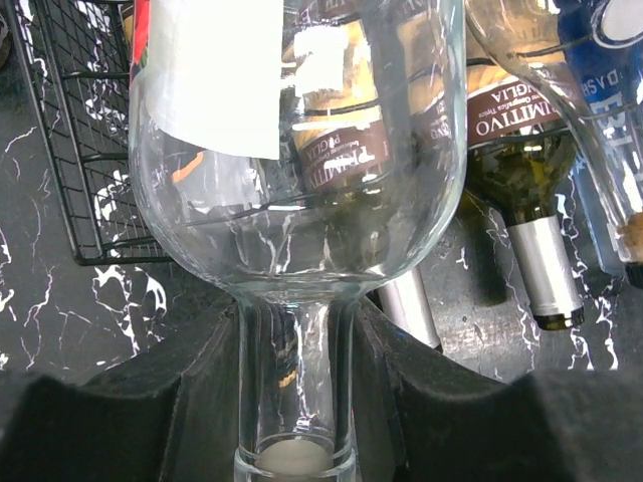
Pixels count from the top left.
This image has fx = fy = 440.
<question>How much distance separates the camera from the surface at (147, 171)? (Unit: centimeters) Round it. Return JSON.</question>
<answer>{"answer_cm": 11}</answer>
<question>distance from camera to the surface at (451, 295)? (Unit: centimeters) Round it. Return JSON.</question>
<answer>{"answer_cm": 32}</answer>
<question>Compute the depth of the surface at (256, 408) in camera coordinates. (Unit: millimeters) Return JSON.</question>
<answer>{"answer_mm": 117}</answer>
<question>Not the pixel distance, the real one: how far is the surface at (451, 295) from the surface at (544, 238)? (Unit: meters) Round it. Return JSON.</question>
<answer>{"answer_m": 0.08}</answer>
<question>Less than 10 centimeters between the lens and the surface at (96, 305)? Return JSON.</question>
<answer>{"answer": false}</answer>
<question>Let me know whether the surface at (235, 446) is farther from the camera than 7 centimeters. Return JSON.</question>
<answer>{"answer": true}</answer>
